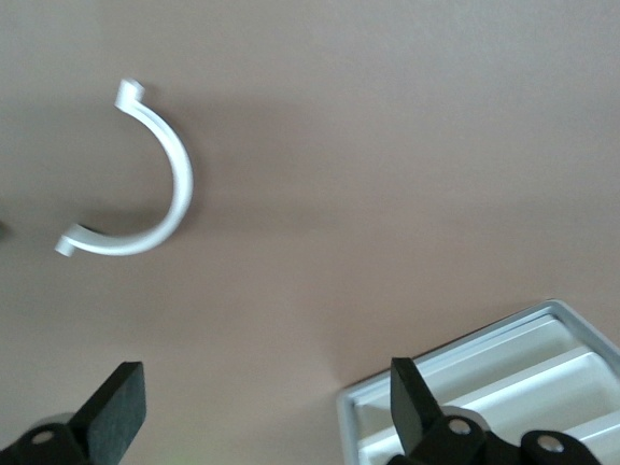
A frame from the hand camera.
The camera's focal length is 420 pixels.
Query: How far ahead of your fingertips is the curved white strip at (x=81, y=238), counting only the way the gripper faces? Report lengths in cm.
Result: 26.8cm
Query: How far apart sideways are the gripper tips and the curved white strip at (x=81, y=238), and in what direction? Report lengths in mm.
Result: left 213mm
